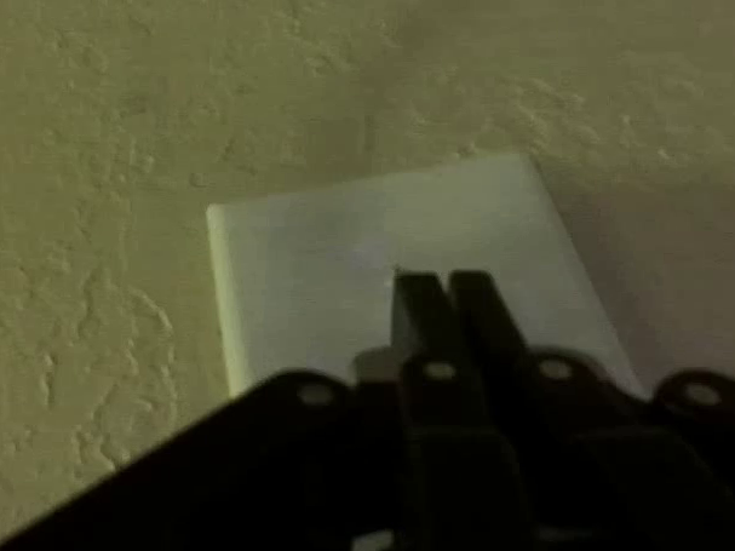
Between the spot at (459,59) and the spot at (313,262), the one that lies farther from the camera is the spot at (459,59).
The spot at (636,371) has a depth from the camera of 18.6cm.
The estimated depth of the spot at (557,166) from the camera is 22.0cm.
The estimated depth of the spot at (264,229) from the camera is 21.0cm.
